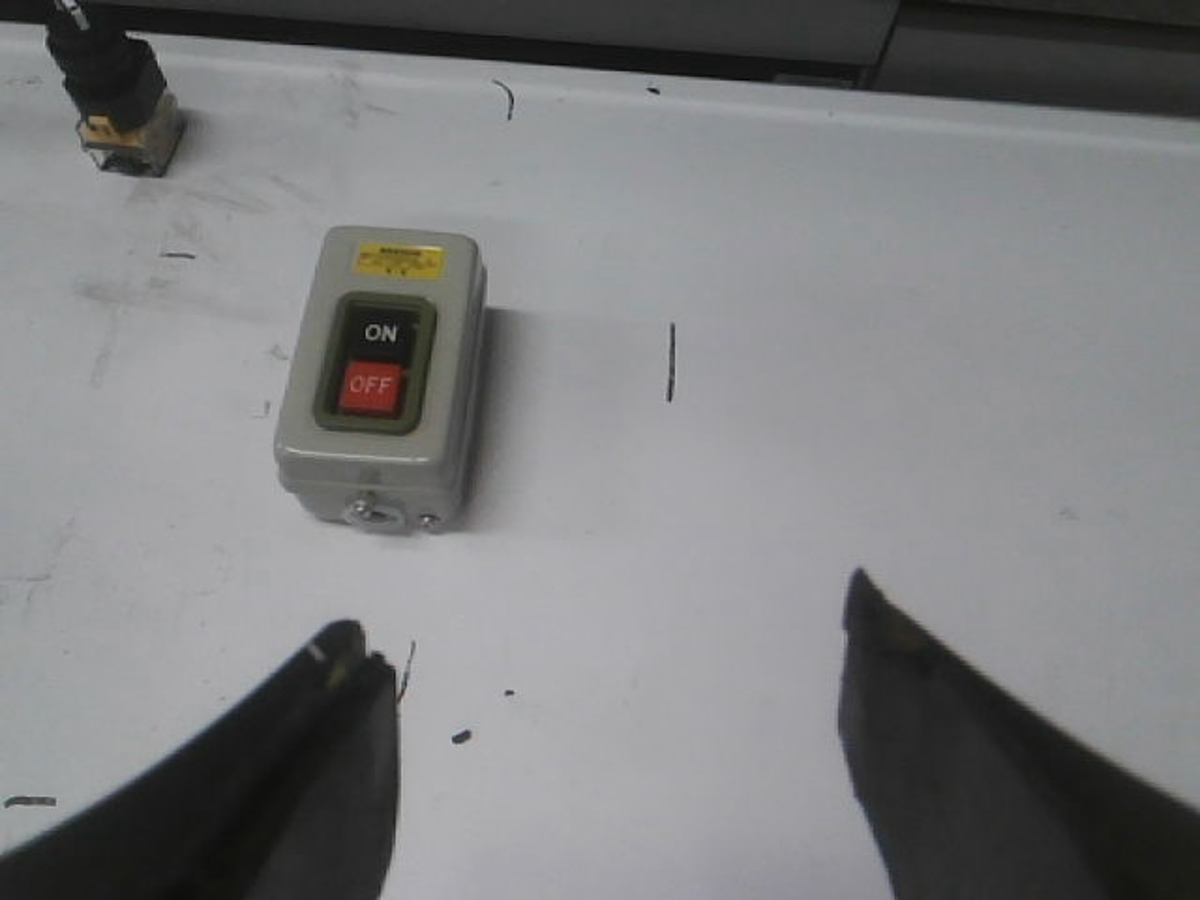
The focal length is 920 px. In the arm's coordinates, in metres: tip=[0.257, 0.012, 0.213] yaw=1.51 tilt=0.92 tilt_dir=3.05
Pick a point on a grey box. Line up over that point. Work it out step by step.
Grey box: pixel (381, 381)
Going straight down, the gripper lands at: (602, 877)
Error right in the image: about -0.068 m
Error up in the image: about 0.137 m
Image right, in the arm's axes = (cos(yaw), sin(yaw)) = (cos(1.51), sin(1.51)) = (0.061, 0.998)
Image up, in the arm's axes = (-sin(yaw), cos(yaw)) = (-0.998, 0.061)
Move = error right * image right + error up * image up = -0.068 * (0.061, 0.998) + 0.137 * (-0.998, 0.061) = (-0.141, -0.060) m
New position = tip + move = (0.257, 0.012) + (-0.141, -0.060) = (0.116, -0.048) m
Distance to move = sqrt((-0.141)^2 + (-0.060)^2) = 0.153 m
Lined up to begin with (within 0.02 m)? 0.153 >= 0.02, so no
